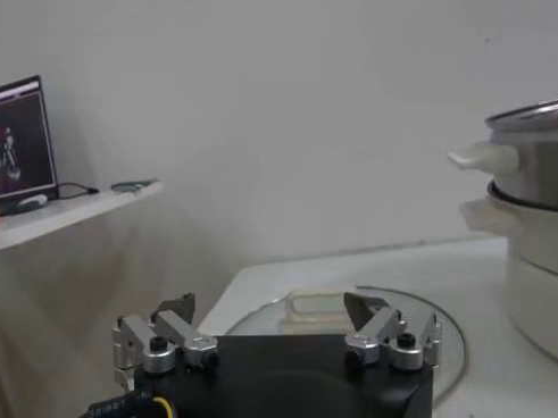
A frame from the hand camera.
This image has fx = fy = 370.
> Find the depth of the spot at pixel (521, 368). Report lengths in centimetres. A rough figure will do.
About 35 centimetres
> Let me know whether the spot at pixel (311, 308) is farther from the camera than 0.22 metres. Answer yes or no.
Yes
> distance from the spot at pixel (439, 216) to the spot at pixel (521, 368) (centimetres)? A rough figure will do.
About 36 centimetres
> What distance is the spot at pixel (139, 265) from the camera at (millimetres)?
About 831 millimetres
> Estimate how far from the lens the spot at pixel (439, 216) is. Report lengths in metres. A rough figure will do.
About 0.69 metres
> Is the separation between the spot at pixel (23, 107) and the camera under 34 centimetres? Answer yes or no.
No
